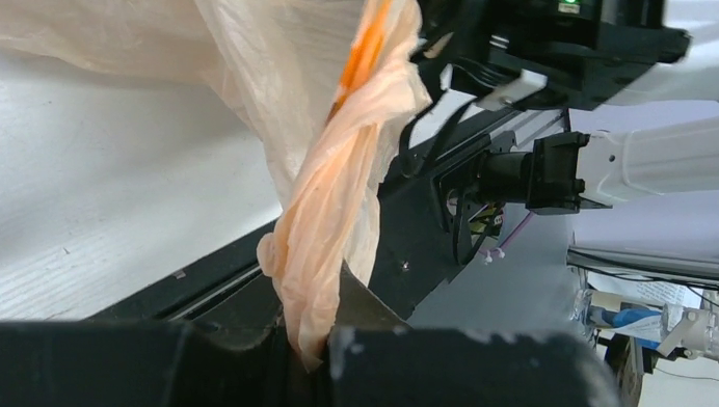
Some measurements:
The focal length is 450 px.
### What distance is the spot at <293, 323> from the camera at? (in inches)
3.4 inches or so.

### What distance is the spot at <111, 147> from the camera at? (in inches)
10.3 inches or so.

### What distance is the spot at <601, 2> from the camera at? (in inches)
7.1 inches or so.

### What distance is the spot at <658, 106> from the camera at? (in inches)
27.2 inches or so.

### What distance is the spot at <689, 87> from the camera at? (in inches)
8.1 inches or so.

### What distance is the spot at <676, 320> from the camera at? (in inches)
30.5 inches or so.

